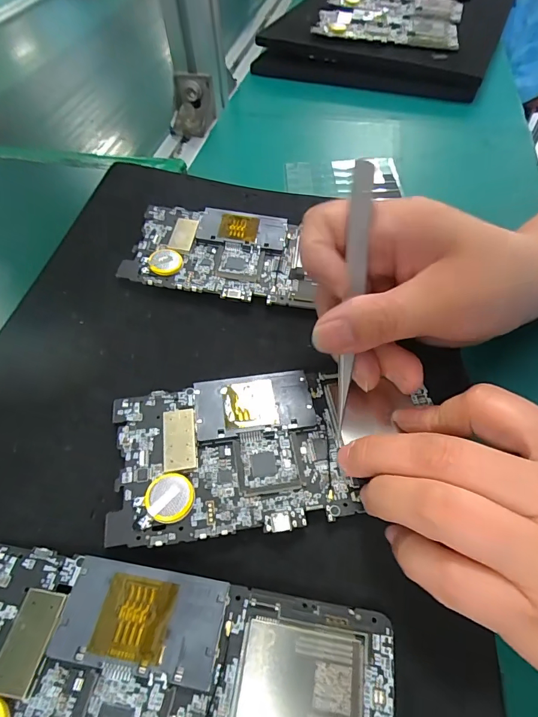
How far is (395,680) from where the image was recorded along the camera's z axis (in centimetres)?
13.8

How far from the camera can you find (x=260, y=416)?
7.67 inches

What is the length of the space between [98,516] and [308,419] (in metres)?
0.102

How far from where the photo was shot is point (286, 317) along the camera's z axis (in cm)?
23.9

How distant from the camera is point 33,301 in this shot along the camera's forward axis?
22.8 centimetres

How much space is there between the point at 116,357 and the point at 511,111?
424 mm

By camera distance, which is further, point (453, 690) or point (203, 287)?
point (203, 287)

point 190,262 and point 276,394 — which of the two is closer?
point 276,394

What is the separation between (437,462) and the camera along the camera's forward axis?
139 mm

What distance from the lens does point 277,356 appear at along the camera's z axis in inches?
8.90

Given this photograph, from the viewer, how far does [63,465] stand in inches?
7.18

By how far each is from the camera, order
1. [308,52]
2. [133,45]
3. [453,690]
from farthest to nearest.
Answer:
1. [133,45]
2. [308,52]
3. [453,690]

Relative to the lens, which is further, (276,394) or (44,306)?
(44,306)

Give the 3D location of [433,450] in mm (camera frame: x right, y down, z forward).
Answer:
(58, 32, 141)

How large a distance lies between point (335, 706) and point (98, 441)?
0.140 metres

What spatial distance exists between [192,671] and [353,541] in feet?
0.250

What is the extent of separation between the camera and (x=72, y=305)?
23.0 cm

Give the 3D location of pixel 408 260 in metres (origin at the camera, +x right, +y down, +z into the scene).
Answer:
(0.061, -0.043, 0.175)

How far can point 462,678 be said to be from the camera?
0.444 ft

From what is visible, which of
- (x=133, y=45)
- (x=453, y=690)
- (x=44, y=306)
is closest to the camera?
(x=453, y=690)

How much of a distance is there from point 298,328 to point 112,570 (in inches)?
5.90

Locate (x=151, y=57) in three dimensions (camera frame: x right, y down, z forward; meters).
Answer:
(-0.219, -0.560, 0.746)

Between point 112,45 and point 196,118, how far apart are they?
20.00 inches
